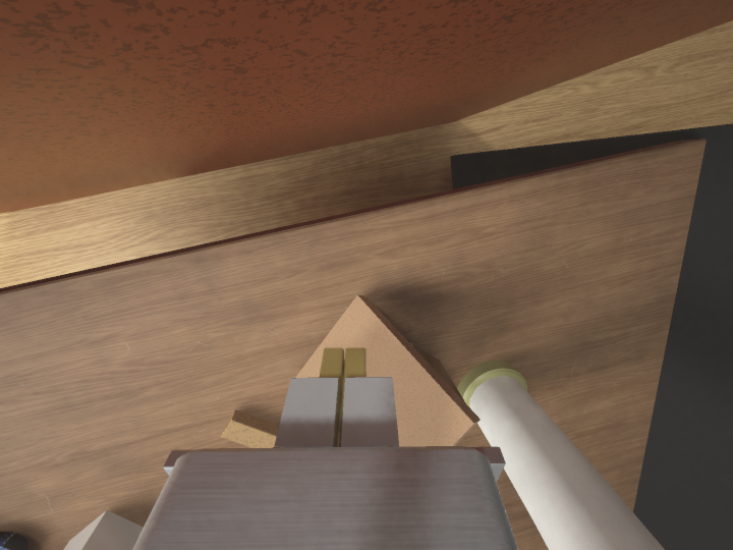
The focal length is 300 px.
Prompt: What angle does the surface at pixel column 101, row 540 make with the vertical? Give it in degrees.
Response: 0°

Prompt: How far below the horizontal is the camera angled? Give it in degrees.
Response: 69°

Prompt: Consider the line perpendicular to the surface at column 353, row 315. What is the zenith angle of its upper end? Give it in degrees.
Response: 55°

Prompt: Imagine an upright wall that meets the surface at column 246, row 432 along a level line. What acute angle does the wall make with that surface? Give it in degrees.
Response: 89°

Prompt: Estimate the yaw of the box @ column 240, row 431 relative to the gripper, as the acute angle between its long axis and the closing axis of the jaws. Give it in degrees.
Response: 34°

